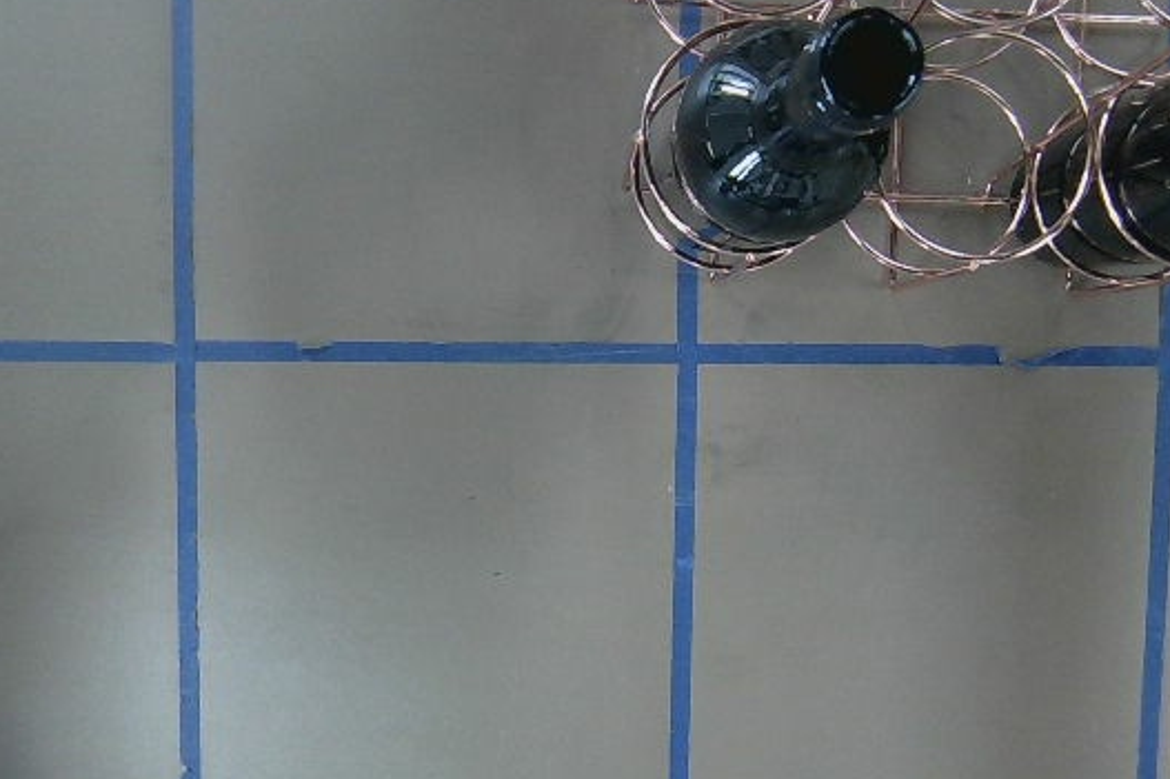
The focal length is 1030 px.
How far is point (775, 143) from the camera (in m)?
0.315
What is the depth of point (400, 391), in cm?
50.4
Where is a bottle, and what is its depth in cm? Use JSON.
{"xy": [787, 109], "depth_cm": 29.1}
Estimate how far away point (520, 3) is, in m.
0.491
